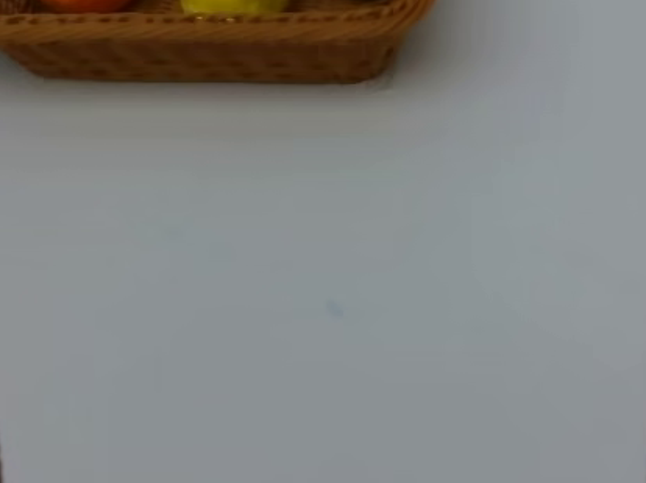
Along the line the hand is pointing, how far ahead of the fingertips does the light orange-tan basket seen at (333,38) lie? 382 mm
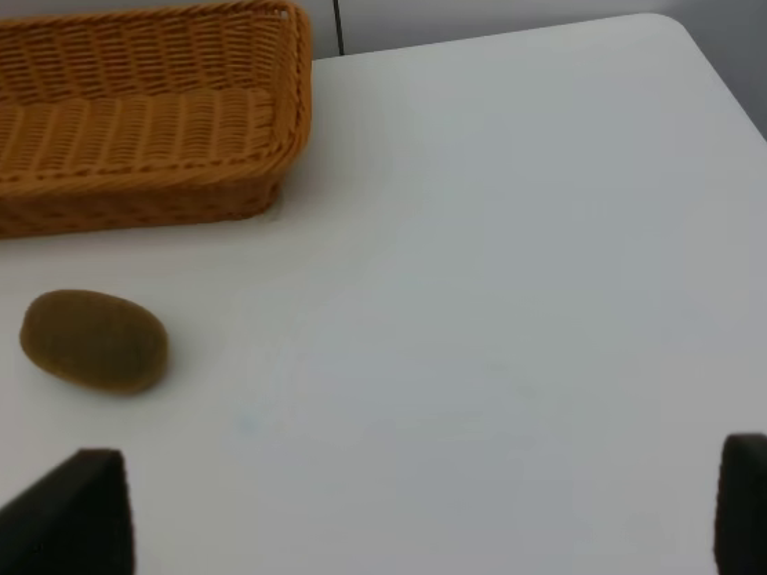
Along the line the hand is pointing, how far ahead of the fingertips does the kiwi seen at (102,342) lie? 286 mm
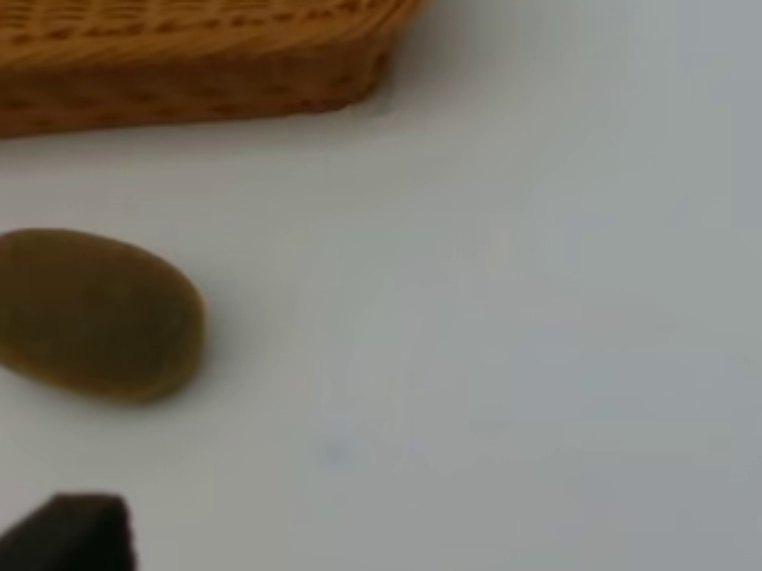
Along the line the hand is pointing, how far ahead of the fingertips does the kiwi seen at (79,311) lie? 286 mm
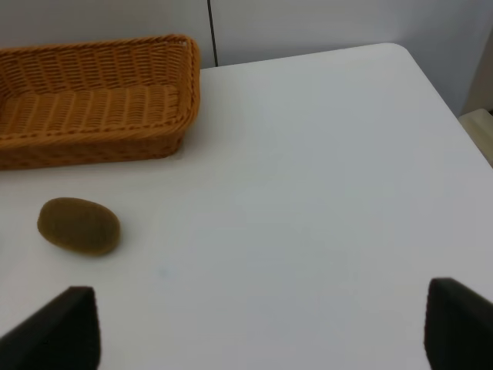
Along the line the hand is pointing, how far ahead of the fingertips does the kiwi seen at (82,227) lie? 286 mm
